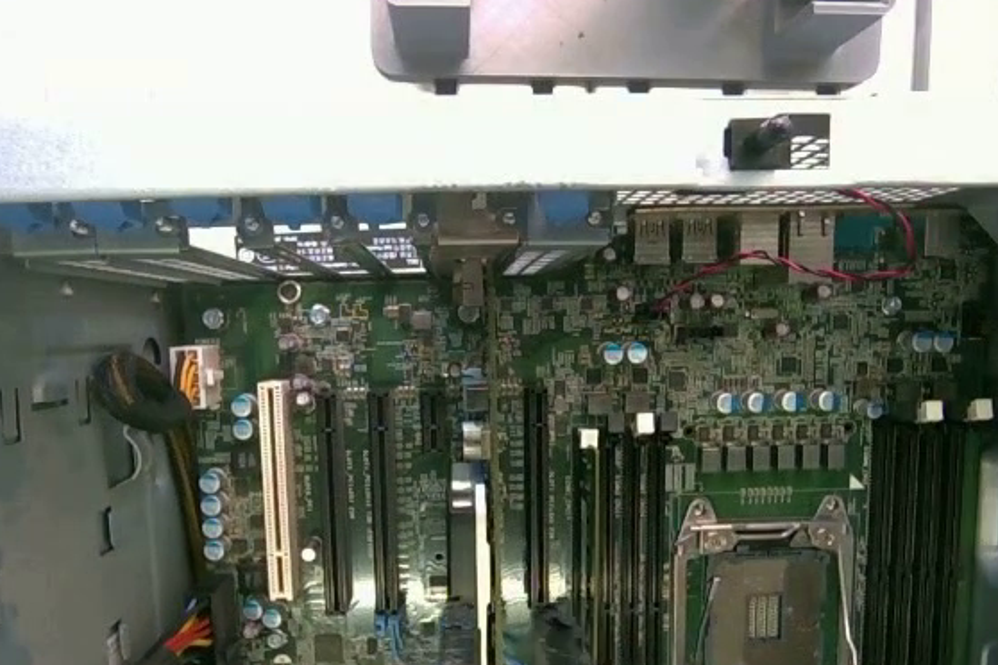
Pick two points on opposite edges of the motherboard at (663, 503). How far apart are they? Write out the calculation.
Actual size ≈ 30.9 cm
Opposite edges: (237, 577), (977, 449)
Size in the image = sqrt((977 - 237)^2 + (577 - 449)^2) = 751 px
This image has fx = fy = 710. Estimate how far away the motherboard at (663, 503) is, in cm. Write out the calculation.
Depth = focal length * actual size / size in the image = 710 * 30.9 / 751 = 29.2 cm
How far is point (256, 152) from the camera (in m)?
0.125
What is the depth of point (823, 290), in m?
0.270
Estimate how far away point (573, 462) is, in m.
0.284
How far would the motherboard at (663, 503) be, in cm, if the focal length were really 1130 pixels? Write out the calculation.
Depth = focal length * actual size / size in the image = 1130 * 30.9 / 751 = 46.5 cm
